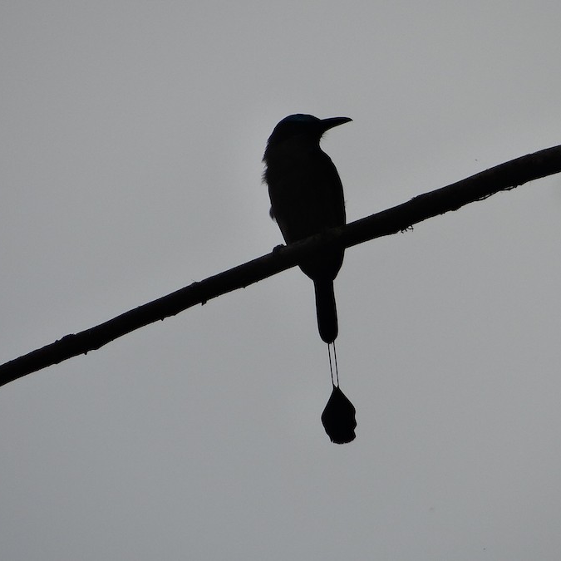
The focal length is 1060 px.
Along the camera's viewing axis, the motmot at (306,218) is 126 cm out.
The distance from the camera to point (308,145) comes out to 127 cm.
In the real scene, point (287,155) and the motmot at (306,218) are separated by 8 cm, point to point.
